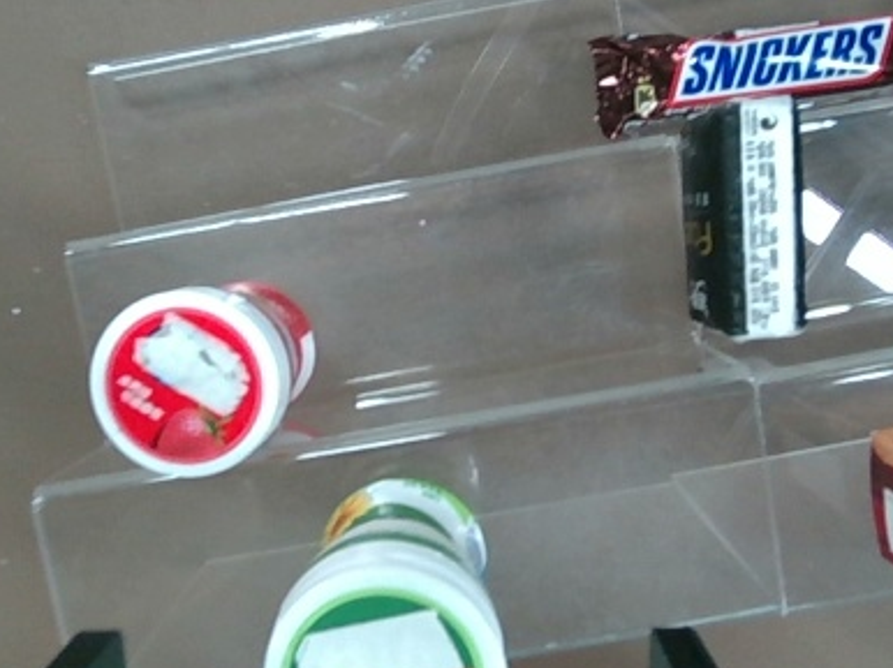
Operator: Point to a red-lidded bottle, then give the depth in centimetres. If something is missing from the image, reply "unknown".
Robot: <195, 380>, 25.3 centimeters
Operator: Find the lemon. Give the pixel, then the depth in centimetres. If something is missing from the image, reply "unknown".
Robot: unknown
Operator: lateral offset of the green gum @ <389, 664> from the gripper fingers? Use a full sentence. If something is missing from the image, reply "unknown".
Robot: Laterally, the green gum @ <389, 664> lies away from the gripper tips by 0.3 centimeters to the left.
